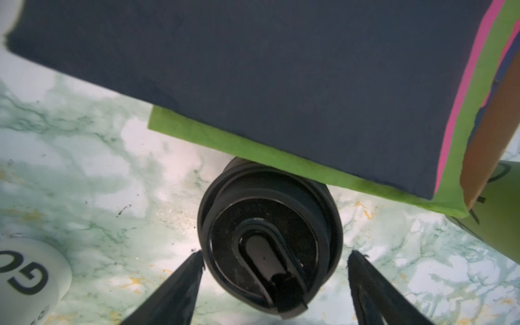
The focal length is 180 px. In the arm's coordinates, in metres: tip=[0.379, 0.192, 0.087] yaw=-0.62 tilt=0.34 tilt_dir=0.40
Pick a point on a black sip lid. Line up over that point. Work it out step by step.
Black sip lid: at (269, 224)
Going straight down, the gripper lands at: (272, 260)
Offset right in the image ≈ 0.000 m
Offset up in the image ≈ 0.019 m
Image right, in the arm's axes = (cos(yaw), sin(yaw)) = (cos(-0.62), sin(-0.62)) = (0.814, -0.581)
Image up, in the arm's axes = (-sin(yaw), cos(yaw)) = (0.581, 0.814)
Move = offset right × image right + offset up × image up = 0.000 × (0.814, -0.581) + 0.019 × (0.581, 0.814) = (0.011, 0.015) m
New position = tip + move = (0.379, 0.192) + (0.011, 0.015) = (0.390, 0.207) m
Length of the move = √(0.011² + 0.015²) = 0.019 m
Already lined up (within 0.02 m)? 0.019 < 0.02, so yes
